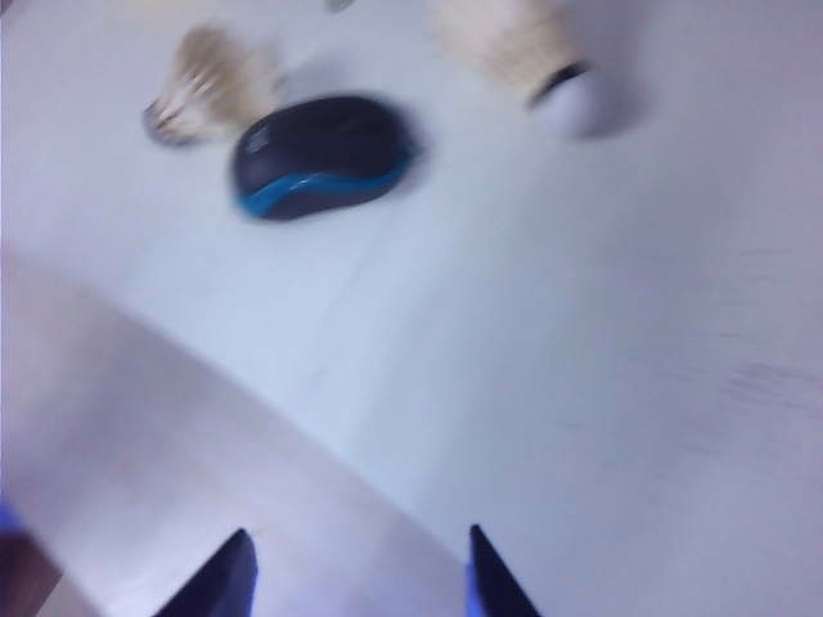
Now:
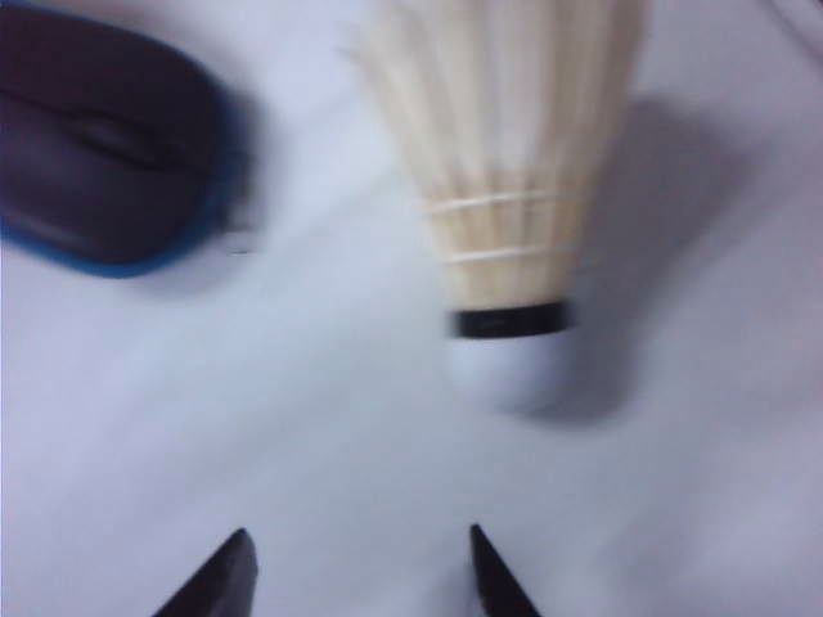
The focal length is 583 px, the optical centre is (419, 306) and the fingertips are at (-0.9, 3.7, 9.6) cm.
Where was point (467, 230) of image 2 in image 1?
[509, 59]
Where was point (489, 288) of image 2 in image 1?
[535, 75]
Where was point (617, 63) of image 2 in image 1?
out of view
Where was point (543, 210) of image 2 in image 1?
[538, 31]
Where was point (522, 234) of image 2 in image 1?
[535, 45]
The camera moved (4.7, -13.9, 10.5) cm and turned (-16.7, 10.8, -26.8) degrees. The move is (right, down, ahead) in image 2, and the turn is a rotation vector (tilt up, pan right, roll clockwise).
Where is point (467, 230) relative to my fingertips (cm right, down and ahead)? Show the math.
Same point in image 1: (509, 59)
Lens distortion: small
Corrected for the turn = (509, 59) rotated by (16.7, -10.8, 26.8) degrees = (566, -101)
Disparity in y = -101 - 230 = -331 px
Pixels from centre = -101 - 306 = -407 px
Depth = (focal length * move down - pixels from centre * move ahead) / disparity = (583 * (-13.9) - (-407) * 10.5) / (-331) = (-8103.7 - (-4273.5)) / (-331) = -3830.2 / (-331) = 11.6 cm
Right of the camera = (x - centre x) * depth / focal length = (467 - 419) * 11.6 / 583 = 1.0 cm
Down from the camera = (y - centre y) * depth / focal length = (230 - 306) * 11.6 / 583 = -1.5 cm
Offset = (right, down, depth) - fingertips = (1.0, -1.5, 11.6) - (-0.9, 3.7, 9.6) = (1.9, -5.2, 2.0) cm
Is that point where the fingertips would close? no
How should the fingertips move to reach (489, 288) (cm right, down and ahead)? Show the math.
Same point in image 1: (535, 75)
Lens distortion: small
Corrected for the turn = (535, 75) rotated by (16.7, -10.8, 26.8) degrees = (580, -66)
Disparity in y = -66 - 288 = -354 px
Pixels from centre = -66 - 306 = -372 px
Depth = (focal length * move down - pixels from centre * move ahead) / disparity = (583 * (-13.9) - (-372) * 10.5) / (-354) = (-8103.7 - (-3906)) / (-354) = -4197.7 / (-354) = 11.9 cm
Right of the camera = (x - centre x) * depth / focal length = (489 - 419) * 11.9 / 583 = 1.4 cm
Down from the camera = (y - centre y) * depth / focal length = (288 - 306) * 11.9 / 583 = -0.4 cm
Offset = (right, down, depth) - fingertips = (1.4, -0.4, 11.9) - (-0.9, 3.7, 9.6) = (2.3, -4.1, 2.3) cm
Is that point where the fingertips would close? no
